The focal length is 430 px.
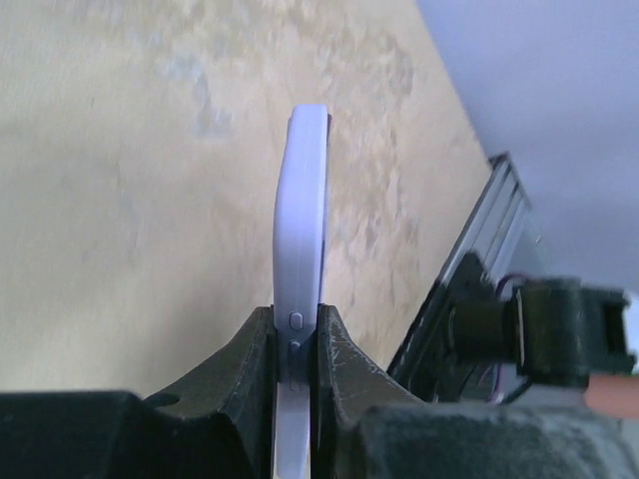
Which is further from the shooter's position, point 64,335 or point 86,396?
point 64,335

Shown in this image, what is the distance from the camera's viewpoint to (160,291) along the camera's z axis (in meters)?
0.243

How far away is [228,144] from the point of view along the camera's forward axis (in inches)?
11.46

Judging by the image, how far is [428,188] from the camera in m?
0.460

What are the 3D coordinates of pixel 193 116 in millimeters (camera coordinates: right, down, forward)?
(-81, -79, 275)

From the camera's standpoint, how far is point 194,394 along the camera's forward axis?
0.074m

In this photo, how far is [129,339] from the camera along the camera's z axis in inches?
8.94

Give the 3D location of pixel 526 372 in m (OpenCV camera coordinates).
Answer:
(0.168, 0.108, 0.344)

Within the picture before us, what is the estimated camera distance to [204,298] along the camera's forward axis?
261 millimetres

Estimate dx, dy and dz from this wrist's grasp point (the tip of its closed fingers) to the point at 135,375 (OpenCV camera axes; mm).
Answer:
(-91, 46, 79)

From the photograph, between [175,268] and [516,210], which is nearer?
[175,268]

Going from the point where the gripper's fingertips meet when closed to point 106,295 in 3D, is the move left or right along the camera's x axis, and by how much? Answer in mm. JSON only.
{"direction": "left", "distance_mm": 104}

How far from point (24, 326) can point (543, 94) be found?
571mm

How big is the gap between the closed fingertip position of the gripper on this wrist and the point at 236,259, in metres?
0.142

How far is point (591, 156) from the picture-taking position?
54.3 centimetres

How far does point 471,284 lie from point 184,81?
0.360m

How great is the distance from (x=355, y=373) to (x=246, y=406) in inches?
0.93

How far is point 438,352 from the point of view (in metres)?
0.409

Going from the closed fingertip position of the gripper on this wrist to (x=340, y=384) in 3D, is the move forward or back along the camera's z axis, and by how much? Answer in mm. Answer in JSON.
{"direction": "back", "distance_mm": 69}

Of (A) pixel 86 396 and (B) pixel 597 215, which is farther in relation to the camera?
(B) pixel 597 215

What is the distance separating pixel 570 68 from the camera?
0.494 metres

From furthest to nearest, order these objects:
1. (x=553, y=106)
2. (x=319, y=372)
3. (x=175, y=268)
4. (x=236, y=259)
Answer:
1. (x=553, y=106)
2. (x=236, y=259)
3. (x=175, y=268)
4. (x=319, y=372)

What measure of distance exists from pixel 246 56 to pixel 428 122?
0.244m

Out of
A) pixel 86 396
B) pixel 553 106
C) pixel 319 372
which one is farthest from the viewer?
pixel 553 106

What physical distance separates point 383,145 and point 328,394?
0.365 meters

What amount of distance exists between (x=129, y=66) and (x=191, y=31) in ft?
0.183

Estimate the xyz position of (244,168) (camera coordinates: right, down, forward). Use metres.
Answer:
(-0.052, -0.049, 0.297)
